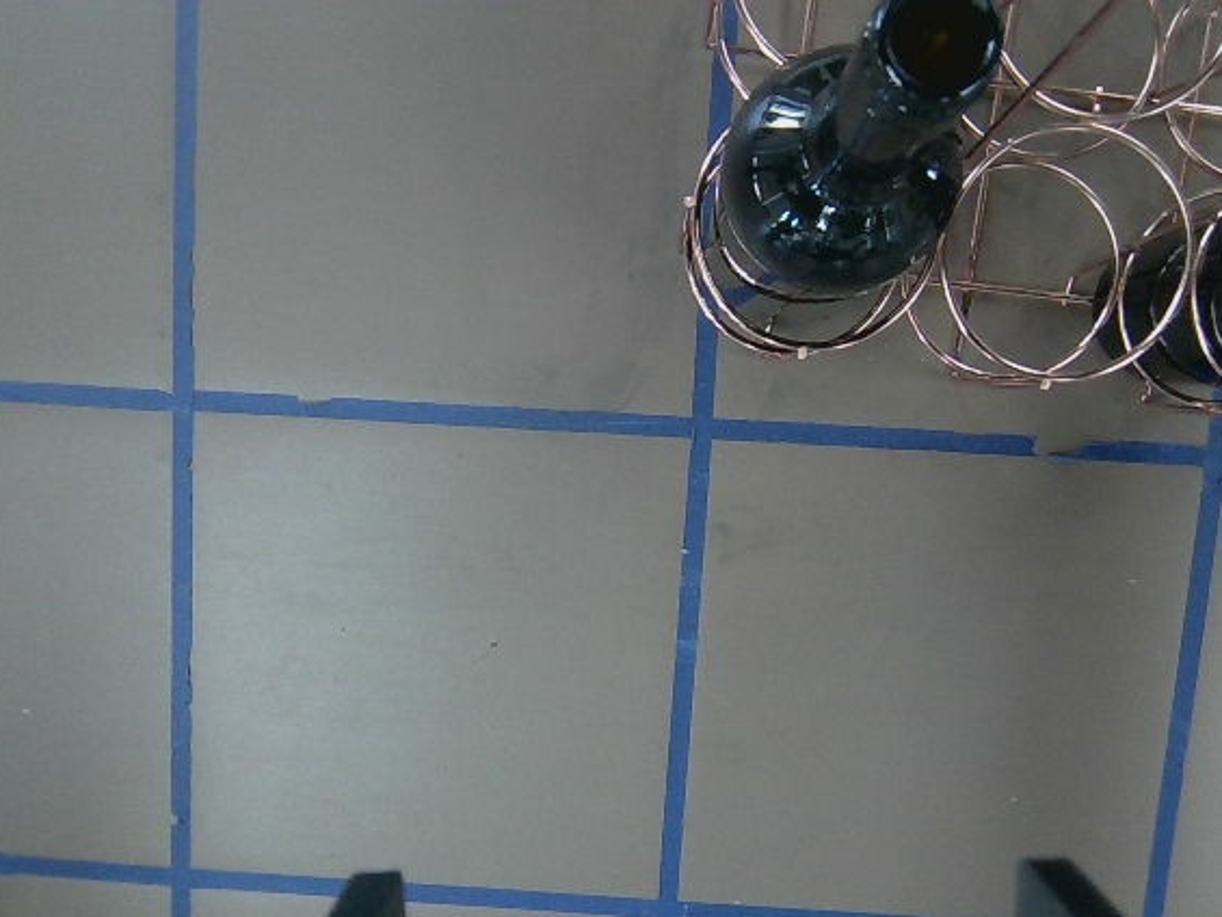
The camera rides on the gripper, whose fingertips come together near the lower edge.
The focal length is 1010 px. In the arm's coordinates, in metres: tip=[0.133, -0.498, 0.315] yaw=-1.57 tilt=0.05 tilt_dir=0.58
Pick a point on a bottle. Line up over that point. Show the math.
Bottle: pixel (844, 150)
Going straight down, the gripper lands at: (675, 593)
Gap right in the image ≈ 0.043 m
Gap up in the image ≈ 0.144 m
Image right, in the arm's axes = (cos(yaw), sin(yaw)) = (cos(-1.57), sin(-1.57)) = (0.001, -1.000)
Image up, in the arm's axes = (-sin(yaw), cos(yaw)) = (1.000, 0.001)
Move = gap right × image right + gap up × image up = 0.043 × (0.001, -1.000) + 0.144 × (1.000, 0.001) = (0.144, -0.043) m
Goal = tip + move = (0.133, -0.498) + (0.144, -0.043) = (0.277, -0.541) m
Length of the move = √(0.144² + (-0.043)²) = 0.150 m
Lined up before the move (within 0.02 m)? 0.150 ≥ 0.02, so no
